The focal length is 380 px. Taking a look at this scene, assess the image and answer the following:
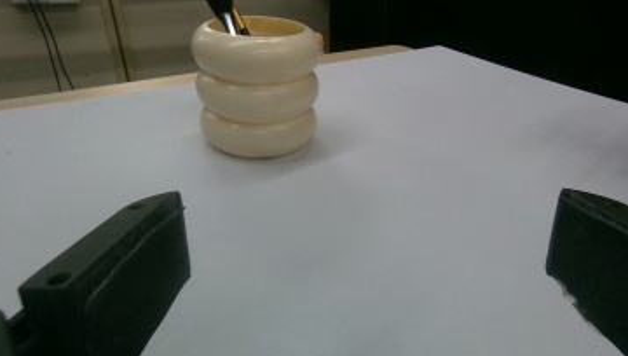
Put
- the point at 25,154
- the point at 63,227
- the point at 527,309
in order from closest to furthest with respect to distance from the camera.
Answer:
the point at 527,309
the point at 63,227
the point at 25,154

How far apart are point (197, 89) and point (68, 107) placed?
172 millimetres

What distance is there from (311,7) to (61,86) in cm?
108.8

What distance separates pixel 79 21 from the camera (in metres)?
1.26

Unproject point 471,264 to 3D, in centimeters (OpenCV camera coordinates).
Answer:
(9.8, 5.4, 23.0)

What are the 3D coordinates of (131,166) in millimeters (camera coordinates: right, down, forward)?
(-144, -9, 305)

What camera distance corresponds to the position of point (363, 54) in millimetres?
693

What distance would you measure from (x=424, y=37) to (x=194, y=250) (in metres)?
1.31

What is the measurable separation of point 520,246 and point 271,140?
0.653 ft

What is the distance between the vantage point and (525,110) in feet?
1.48

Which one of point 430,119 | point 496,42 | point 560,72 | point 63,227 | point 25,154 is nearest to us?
point 63,227

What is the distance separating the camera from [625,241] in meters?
0.07

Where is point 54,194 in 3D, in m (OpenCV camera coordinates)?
(-0.180, 0.012, 0.269)

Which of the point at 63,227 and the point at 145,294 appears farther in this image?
the point at 63,227

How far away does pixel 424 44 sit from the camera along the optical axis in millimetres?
1333

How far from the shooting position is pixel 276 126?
1.008 feet

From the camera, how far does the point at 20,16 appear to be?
115.7cm

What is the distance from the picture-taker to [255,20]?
1.112ft

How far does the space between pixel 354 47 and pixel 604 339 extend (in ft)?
4.85

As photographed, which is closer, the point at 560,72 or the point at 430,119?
the point at 430,119

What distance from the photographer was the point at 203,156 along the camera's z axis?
1.057 feet

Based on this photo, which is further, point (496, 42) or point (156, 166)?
point (496, 42)

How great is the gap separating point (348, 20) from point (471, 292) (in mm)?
1422
